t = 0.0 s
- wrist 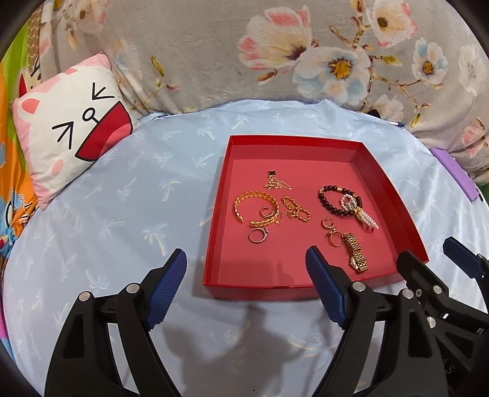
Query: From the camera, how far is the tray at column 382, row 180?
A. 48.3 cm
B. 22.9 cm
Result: B.
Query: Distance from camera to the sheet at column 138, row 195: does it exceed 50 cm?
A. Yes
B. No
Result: B.
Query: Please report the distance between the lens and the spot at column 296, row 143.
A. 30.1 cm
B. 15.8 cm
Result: A.
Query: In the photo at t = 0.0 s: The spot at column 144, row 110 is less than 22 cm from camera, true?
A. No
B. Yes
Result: A.
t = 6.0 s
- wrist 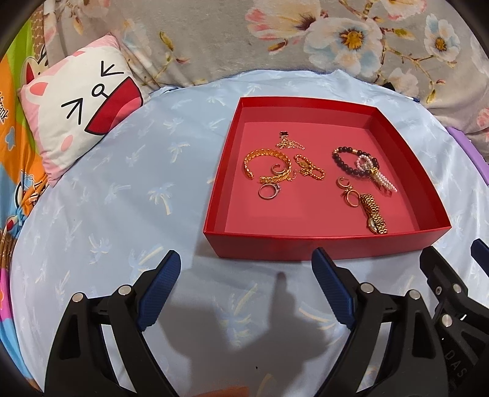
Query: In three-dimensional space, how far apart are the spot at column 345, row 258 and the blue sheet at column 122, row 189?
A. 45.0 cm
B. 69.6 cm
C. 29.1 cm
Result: C.
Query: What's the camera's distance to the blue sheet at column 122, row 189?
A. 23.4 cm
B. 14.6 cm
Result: A.
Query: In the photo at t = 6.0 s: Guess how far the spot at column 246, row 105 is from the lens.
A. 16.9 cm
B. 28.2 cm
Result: B.
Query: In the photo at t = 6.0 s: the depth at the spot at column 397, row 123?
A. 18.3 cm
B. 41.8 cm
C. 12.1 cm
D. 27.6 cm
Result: D.
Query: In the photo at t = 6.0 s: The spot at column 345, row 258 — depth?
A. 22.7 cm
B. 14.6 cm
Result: B.
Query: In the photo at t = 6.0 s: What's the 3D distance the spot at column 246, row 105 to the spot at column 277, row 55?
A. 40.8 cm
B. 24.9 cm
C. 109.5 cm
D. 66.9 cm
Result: B.
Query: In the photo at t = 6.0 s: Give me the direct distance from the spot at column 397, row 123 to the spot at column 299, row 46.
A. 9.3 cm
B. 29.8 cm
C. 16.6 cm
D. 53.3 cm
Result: B.
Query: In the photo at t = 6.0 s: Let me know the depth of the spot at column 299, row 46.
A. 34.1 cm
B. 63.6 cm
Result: A.
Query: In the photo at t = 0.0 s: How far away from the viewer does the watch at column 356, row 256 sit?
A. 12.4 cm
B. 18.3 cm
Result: B.
